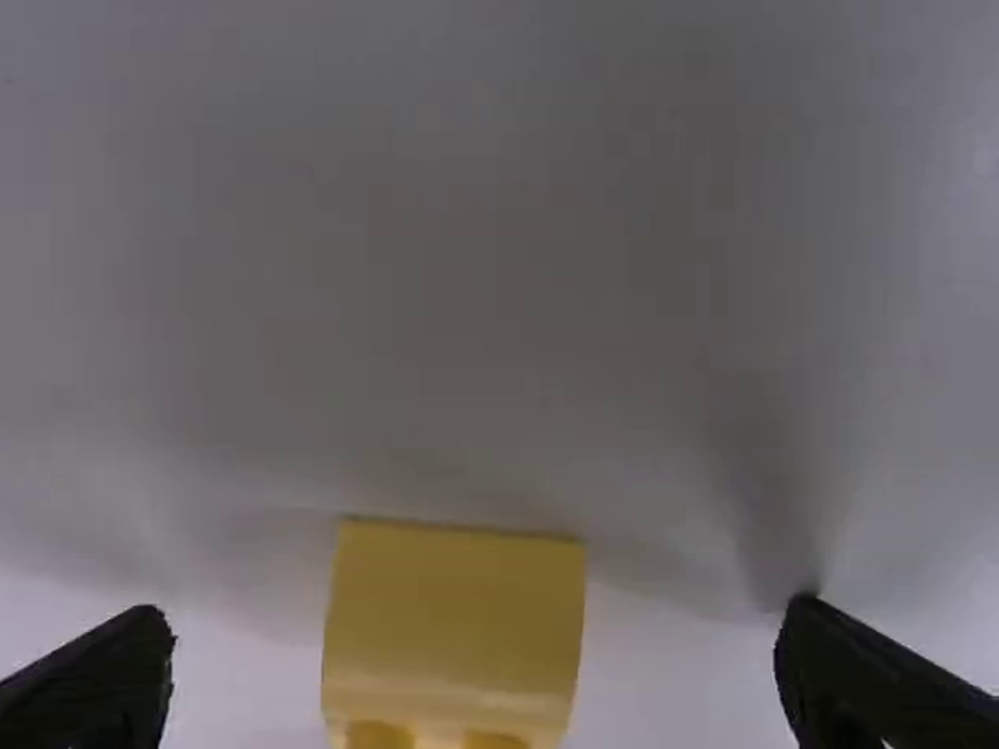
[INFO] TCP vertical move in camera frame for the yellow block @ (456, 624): up
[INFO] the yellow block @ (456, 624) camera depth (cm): 8
